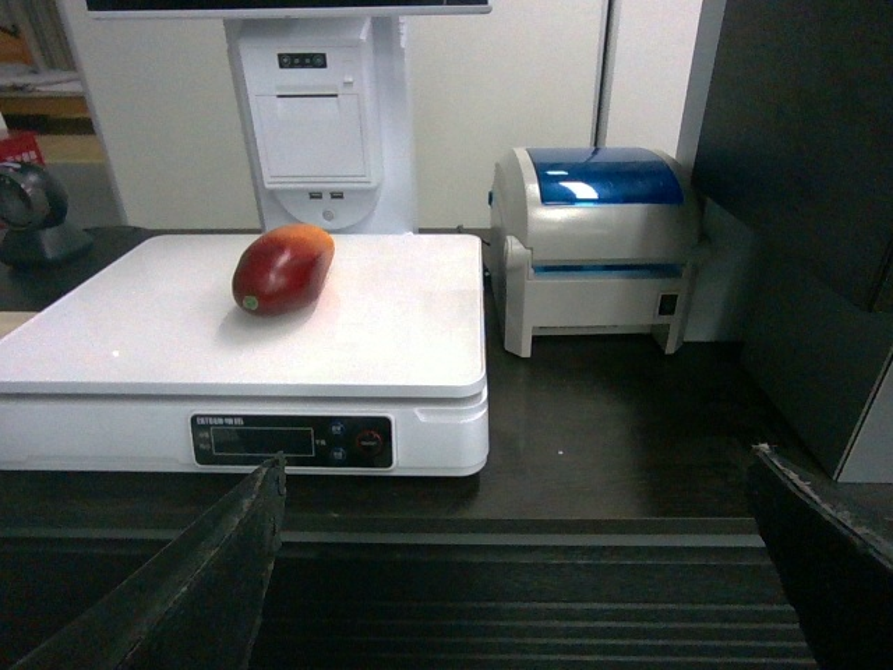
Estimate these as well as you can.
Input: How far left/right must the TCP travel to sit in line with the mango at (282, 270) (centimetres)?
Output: 13.7 cm to the left
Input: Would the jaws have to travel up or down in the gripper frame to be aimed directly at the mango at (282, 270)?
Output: down
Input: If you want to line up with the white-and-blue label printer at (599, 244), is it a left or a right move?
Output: right
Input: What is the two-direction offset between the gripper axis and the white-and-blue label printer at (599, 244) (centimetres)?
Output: 10.9 cm to the right, 9.7 cm down
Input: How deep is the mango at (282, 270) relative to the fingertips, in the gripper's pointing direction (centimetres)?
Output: around 29.9 cm
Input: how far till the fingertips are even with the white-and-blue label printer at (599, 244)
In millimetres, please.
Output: around 392 mm
